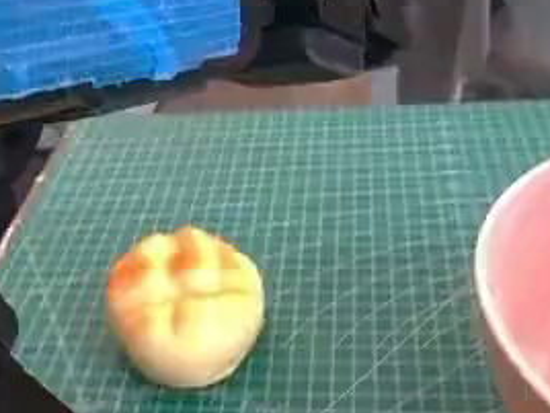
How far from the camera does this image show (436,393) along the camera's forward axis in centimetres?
35.4

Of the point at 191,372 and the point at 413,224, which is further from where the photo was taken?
the point at 413,224

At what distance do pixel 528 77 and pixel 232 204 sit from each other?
0.845 m

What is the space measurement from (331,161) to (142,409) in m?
0.217

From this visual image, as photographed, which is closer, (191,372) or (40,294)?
(191,372)

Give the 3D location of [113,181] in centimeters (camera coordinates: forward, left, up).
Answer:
(51.4, 10.4, 1.6)

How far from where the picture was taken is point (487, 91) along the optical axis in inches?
48.89

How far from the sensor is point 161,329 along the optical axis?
0.346 m

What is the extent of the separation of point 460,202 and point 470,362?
0.124 metres

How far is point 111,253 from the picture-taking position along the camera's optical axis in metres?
0.452

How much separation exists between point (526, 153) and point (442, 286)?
0.453 ft

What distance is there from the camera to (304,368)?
1.213 feet

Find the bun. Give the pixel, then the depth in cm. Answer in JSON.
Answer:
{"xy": [183, 305], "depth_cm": 35.0}

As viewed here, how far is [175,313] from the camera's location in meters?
0.349

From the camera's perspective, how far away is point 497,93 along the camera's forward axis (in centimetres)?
124.6

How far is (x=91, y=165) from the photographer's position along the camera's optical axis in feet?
1.749

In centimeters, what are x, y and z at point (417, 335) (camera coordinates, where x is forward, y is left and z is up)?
(38.2, -6.7, -6.1)
